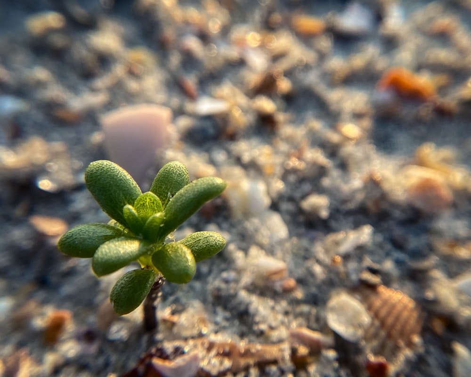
[request] So which is further, the small pebble seen at <44, 23> or the rosette of leaves seen at <144, 229>?
[reply] the small pebble
[request] i need the depth for the orange shell fragment seen at <407, 84>
[reply] around 67 millimetres
[request] Give me the direct distance from the small pebble seen at <44, 23> to the shell debris seen at <392, 323>.
[reply] around 75 millimetres
